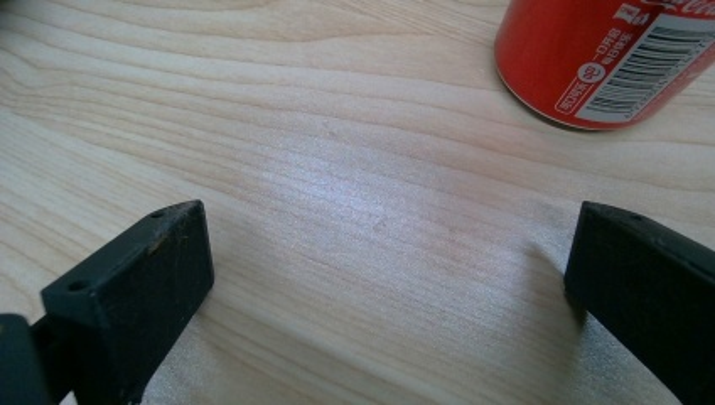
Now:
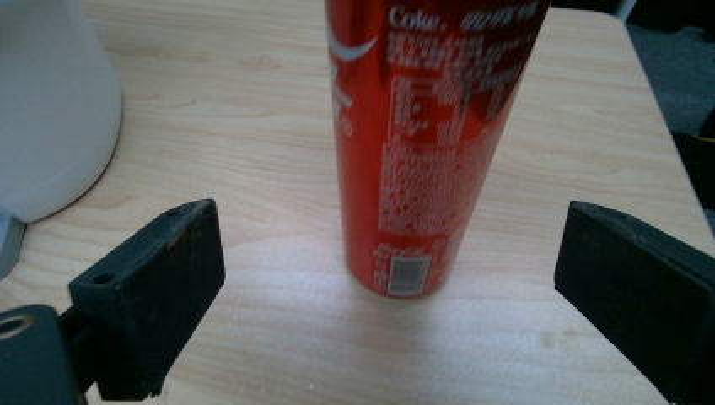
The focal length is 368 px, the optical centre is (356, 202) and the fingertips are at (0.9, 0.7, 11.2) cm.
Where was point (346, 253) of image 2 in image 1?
[497, 65]
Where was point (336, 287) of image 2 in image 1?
[480, 107]
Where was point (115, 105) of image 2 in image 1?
out of view
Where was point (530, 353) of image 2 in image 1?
out of view
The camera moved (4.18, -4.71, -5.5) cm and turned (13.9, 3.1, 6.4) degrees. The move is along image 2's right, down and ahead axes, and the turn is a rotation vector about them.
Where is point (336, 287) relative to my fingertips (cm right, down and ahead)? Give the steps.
Match in image 1: (480, 107)
Lens distortion: small
Without the rotation = (480, 107) rotated by (-13.9, -3.1, -6.4) degrees = (448, 188)
Disparity in x = 448 - 336 = 112 px
Pixels from centre = 448 - 356 = 92 px
Depth = (focal length · move right - pixels from centre · move ahead) / disparity = (368 · 4.18 - 92 · (-5.5)) / 112 = (1538.24 - (-506)) / 112 = 2044.24 / 112 = 18.3 cm
Right of the camera = (x - centre x) · depth / focal length = (336 - 356) · 18.3 / 368 = -1.0 cm
Down from the camera = (y - centre y) · depth / focal length = (287 - 202) · 18.3 / 368 = 4.2 cm
Offset = (right, down, depth) - fingertips = (-1.0, 4.2, 18.3) - (0.9, 0.7, 11.2) = (-1.9, 3.5, 7.1) cm
Is that point where the fingertips would close? no
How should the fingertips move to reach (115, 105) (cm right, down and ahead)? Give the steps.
Match in image 1: out of view, so can't triangulate
Depth by eye ≈ 25.5 cm
Right of the camera ≈ -16.9 cm
Down from the camera ≈ -6.8 cm
Offset = (right, down, depth) - fingertips = (-16.9, -6.8, 25.5) - (0.9, 0.7, 11.2) = (-17.8, -7.5, 14.3) cm
Is that point where the fingertips would close? no
